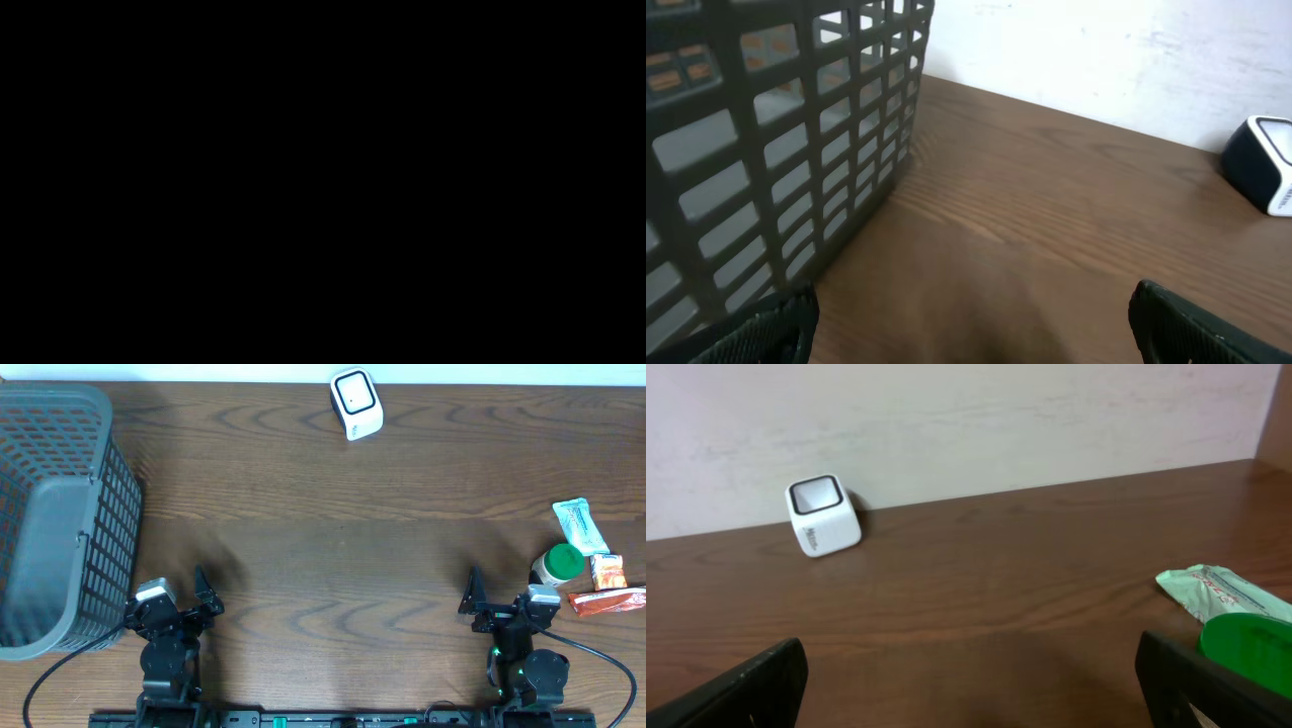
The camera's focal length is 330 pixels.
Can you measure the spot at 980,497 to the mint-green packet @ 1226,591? That's roughly 15.6 inches.
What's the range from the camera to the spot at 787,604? It's about 15.8 inches away.
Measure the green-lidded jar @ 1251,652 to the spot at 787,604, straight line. Straight line: 17.3 inches.
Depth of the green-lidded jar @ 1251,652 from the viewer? That's 7.2 inches.
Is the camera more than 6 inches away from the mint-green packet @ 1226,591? Yes.
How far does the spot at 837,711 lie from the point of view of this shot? Around 10.6 inches.
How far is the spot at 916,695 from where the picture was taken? The spot at 916,695 sits about 10.7 inches away.
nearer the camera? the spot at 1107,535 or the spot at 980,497 Closer: the spot at 1107,535
